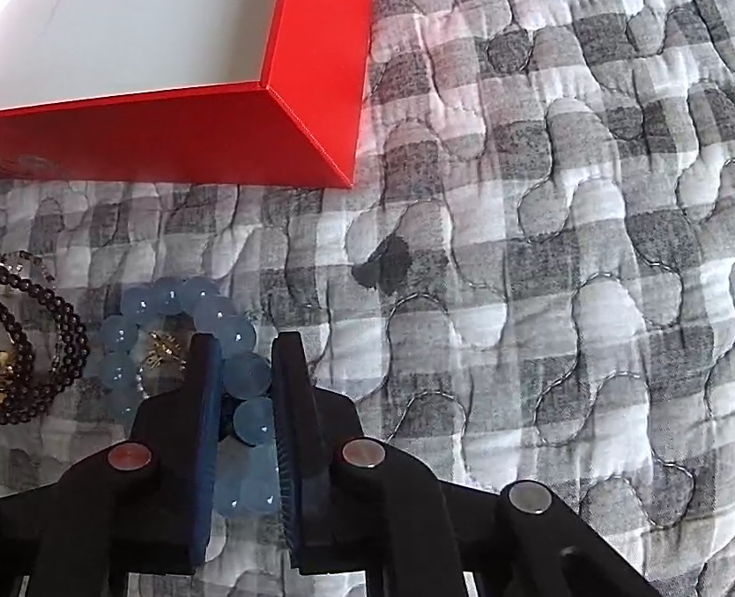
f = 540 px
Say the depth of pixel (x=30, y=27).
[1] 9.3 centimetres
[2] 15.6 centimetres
[2]

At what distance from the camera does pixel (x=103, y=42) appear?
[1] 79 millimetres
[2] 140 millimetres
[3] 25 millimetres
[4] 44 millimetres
[2]

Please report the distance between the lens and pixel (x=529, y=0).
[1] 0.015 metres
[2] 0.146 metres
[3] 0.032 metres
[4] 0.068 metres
[2]

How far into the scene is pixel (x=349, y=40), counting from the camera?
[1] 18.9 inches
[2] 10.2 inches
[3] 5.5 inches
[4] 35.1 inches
[3]

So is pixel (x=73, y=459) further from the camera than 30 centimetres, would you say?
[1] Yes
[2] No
[2]

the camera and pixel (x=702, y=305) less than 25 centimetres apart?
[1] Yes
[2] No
[1]

